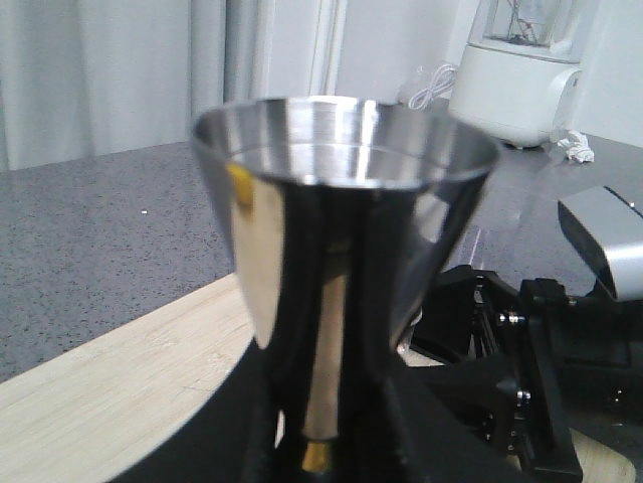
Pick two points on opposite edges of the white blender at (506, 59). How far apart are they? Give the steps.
Real span: about 20.5 cm
Opposite edges: (465, 48), (578, 79)
Apparent span = sqrt((578 - 465)^2 + (79 - 48)^2) = 117 px
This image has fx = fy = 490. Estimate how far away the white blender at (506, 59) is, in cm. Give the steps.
Depth = focal length * real span / apparent span = 490 * 20.5 / 117 = 85.9 cm
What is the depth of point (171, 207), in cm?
50.7
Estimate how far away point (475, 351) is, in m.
0.301
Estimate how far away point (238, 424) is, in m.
0.067
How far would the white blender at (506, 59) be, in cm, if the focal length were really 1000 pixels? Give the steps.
Depth = focal length * real span / apparent span = 1000 * 20.5 / 117 = 175.2 cm
